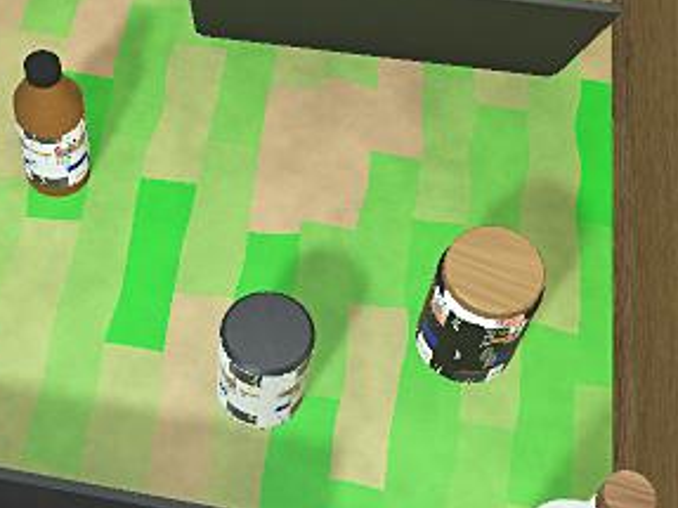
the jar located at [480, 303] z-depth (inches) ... 38.3
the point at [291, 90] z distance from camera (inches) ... 48.0
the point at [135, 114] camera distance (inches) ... 46.7
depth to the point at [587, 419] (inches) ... 42.4
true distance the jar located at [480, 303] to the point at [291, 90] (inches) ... 13.9
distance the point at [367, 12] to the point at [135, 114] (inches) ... 9.6
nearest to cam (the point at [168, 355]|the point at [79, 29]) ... point at [168, 355]
